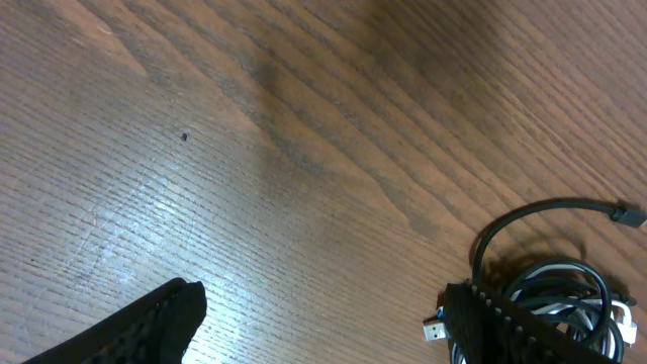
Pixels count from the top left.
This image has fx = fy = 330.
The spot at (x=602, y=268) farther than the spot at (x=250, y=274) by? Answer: 1.8 inches.
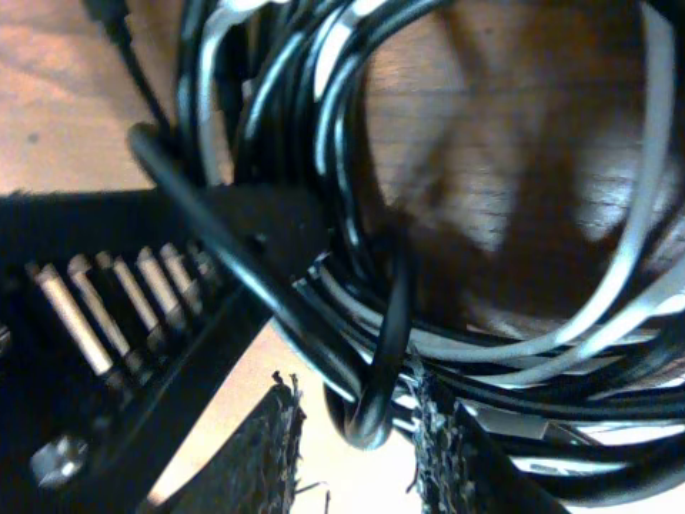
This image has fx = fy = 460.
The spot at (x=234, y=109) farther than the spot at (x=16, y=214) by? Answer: 1.8 inches.
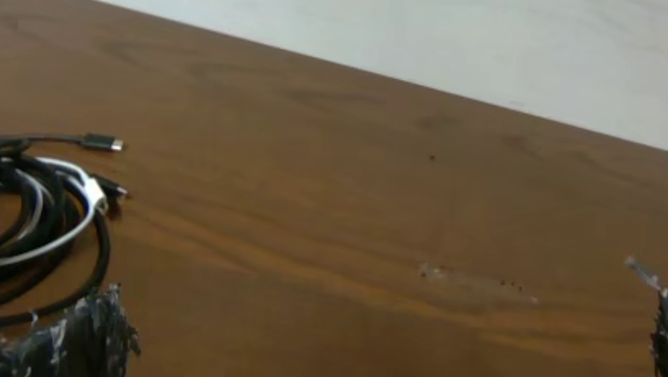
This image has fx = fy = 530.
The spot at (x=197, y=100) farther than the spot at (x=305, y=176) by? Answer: 2.6 inches.
